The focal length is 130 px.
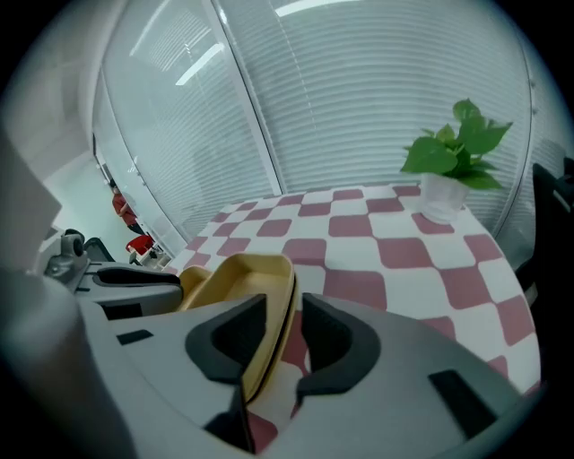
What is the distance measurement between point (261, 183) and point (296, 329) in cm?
48.3

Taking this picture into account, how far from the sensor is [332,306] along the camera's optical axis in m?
0.08

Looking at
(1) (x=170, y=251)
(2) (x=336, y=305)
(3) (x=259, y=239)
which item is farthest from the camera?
(1) (x=170, y=251)

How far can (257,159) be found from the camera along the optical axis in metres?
0.45

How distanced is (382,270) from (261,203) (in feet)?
1.35

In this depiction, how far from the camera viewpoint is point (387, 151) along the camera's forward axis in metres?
0.31

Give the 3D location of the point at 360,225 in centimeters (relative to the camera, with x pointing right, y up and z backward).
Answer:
(14.5, 0.4, -24.8)

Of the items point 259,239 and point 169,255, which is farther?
point 169,255

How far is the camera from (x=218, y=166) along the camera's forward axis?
51.1 cm

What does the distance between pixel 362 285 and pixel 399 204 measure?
0.22 metres

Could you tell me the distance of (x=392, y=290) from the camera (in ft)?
0.46

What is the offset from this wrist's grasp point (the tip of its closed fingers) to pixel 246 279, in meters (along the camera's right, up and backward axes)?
(-0.053, -0.023, -0.080)

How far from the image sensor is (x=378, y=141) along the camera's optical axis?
0.994ft

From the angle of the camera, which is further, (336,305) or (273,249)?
(273,249)

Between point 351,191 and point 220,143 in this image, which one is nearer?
point 351,191

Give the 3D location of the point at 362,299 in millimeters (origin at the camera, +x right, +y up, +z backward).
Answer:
(95, -92, -146)

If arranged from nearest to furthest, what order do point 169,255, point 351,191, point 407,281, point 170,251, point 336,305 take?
point 336,305 < point 407,281 < point 351,191 < point 170,251 < point 169,255

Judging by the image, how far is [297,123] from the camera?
345 mm

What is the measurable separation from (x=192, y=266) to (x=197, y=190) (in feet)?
1.89

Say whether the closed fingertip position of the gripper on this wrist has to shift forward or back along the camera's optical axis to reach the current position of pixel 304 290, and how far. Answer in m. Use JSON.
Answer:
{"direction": "forward", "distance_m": 0.075}

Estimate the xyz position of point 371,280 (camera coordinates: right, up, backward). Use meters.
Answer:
(0.115, -0.073, -0.161)

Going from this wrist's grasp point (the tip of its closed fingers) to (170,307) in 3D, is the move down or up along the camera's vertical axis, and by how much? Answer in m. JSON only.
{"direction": "down", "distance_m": 0.029}

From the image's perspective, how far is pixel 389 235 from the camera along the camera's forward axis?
0.21 meters

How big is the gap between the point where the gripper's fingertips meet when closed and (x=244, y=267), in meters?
0.10

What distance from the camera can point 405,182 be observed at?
318mm

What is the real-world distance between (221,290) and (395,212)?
13.59 inches

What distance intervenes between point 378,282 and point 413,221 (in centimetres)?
15.8
